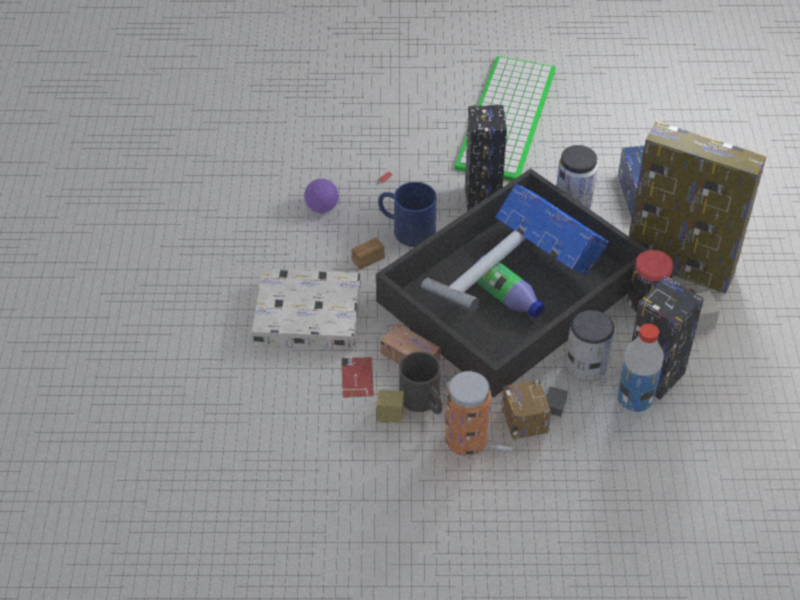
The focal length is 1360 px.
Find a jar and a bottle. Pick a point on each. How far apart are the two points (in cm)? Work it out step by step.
Jar: pixel (648, 275), depth: about 238.2 cm
Bottle: pixel (640, 373), depth: about 222.5 cm
Gap across the image: about 16.8 cm
Depth gap = 238.2 - 222.5 = 15.7 cm
Total distance = sqrt(gap across the image^2 + depth gap^2) = sqrt(16.8^2 + 15.7^2) = 23.0 cm
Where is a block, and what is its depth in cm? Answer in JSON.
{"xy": [556, 400], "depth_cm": 231.1}
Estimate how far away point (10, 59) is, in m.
2.94
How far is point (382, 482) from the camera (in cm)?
222.8
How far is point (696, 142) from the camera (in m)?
2.32
